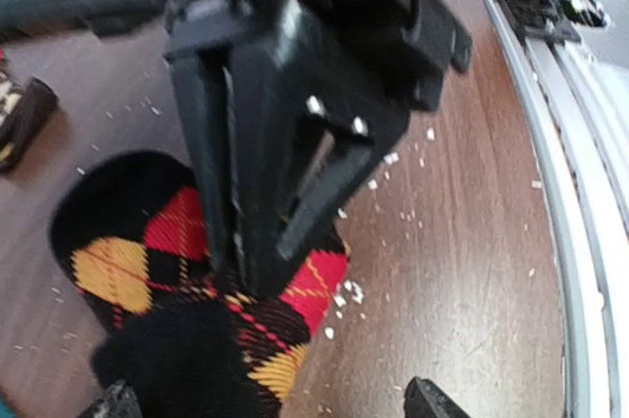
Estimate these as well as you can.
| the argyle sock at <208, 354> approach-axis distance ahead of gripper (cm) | 1.6 |
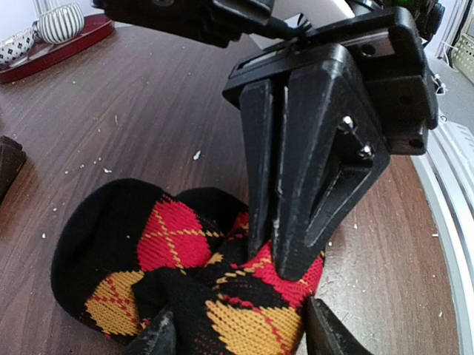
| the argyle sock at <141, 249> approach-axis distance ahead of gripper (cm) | 2.1 |
